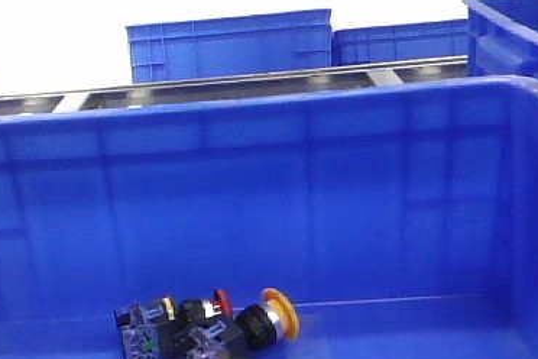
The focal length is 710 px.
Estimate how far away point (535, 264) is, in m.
0.45
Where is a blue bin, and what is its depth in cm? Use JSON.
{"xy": [464, 233], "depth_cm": 50.7}
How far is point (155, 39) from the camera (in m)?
1.52
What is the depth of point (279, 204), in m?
0.50
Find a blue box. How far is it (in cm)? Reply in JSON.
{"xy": [291, 41], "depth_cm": 152.2}
